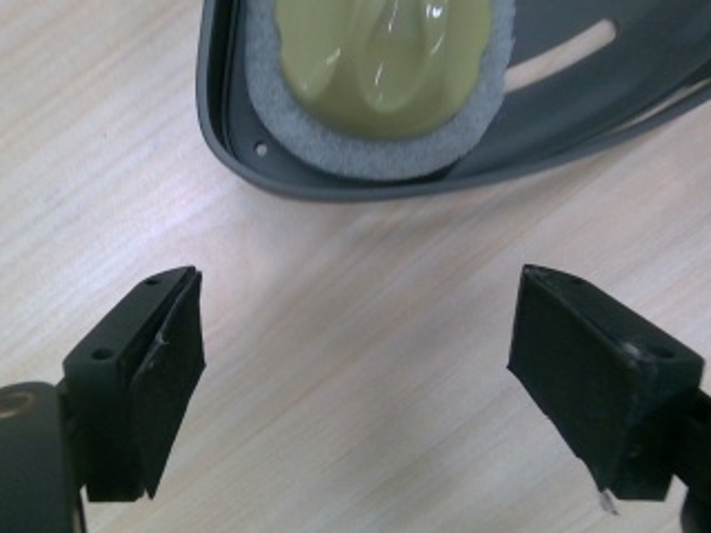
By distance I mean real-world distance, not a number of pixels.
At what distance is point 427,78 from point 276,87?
0.146 ft

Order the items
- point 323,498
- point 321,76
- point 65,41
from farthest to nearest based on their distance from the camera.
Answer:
point 323,498 > point 65,41 > point 321,76

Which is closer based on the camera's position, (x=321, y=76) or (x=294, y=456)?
(x=321, y=76)

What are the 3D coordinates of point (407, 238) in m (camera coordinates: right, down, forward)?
(0.018, -0.010, 0.178)

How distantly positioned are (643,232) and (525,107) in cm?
6.6

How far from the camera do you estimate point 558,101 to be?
17.8 cm

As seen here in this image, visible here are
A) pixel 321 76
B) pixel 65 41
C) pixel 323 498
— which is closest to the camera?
pixel 321 76

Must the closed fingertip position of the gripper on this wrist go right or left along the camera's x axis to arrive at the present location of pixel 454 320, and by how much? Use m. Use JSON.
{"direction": "right", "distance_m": 0.037}

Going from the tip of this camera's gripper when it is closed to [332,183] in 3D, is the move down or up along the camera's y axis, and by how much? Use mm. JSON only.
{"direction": "up", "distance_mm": 35}

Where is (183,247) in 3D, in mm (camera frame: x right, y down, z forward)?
(-62, -7, 168)

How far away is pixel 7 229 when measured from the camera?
0.524 ft

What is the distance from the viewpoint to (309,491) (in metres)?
0.18

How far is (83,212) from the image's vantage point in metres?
0.16

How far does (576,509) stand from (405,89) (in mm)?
175

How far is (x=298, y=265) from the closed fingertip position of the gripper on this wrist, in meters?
0.06

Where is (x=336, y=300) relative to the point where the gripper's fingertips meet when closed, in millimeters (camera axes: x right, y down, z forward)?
(-6, 5, 63)

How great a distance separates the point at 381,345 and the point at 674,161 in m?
0.13

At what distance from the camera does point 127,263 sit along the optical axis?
0.17 m

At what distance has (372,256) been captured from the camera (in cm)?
17.7

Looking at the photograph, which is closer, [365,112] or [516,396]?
[365,112]

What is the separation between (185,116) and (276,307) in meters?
0.07

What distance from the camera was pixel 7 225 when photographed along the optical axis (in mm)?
160

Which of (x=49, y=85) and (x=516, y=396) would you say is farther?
(x=516, y=396)

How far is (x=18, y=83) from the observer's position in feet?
0.51

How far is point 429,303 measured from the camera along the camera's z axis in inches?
7.15

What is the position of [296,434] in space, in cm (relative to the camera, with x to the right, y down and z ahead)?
(-2.2, 6.3, 18.0)

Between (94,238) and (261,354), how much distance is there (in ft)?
0.24
